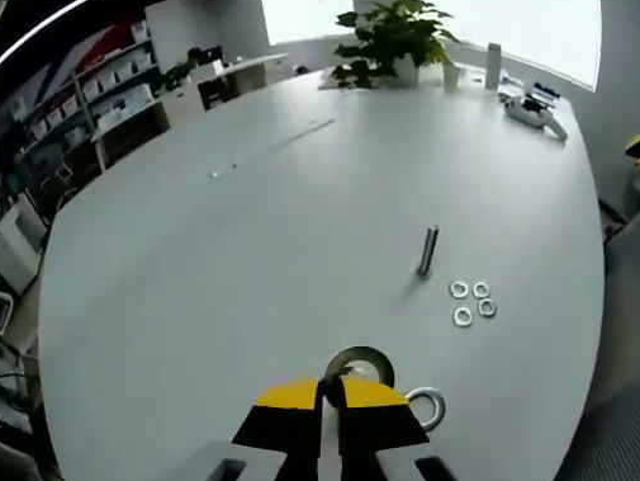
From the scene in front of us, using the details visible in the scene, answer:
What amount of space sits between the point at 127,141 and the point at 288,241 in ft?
15.64

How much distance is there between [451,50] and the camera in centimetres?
169.6

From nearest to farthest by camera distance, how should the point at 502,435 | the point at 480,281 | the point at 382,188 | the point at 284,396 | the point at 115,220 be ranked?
the point at 284,396 → the point at 502,435 → the point at 480,281 → the point at 382,188 → the point at 115,220

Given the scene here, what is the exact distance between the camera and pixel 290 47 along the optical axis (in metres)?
3.05

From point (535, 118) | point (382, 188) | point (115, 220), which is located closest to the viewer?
point (382, 188)

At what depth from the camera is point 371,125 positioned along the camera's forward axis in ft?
1.73

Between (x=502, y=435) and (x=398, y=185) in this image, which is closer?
(x=502, y=435)

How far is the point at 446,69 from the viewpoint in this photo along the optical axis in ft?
2.52

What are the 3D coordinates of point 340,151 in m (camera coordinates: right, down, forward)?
(0.035, -0.155, 0.449)

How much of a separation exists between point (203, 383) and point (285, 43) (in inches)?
162.30

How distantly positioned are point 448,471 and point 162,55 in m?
5.36

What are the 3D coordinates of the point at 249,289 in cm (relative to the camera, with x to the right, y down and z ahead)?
(-7.2, 5.0, 26.3)

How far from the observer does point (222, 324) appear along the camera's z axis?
0.24 m

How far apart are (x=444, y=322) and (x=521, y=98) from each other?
837 millimetres

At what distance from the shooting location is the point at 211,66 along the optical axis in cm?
224.5

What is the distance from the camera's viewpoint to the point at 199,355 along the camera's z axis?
0.21 metres

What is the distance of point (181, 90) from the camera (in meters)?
2.12

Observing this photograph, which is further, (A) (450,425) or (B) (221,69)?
(B) (221,69)

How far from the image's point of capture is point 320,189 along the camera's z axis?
372mm

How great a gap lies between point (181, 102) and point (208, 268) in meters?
2.68

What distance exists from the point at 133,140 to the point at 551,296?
5.03m

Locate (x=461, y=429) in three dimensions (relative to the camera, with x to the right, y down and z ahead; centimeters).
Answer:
(10.5, 13.8, 14.1)

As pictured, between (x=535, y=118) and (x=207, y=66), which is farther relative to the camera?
(x=207, y=66)
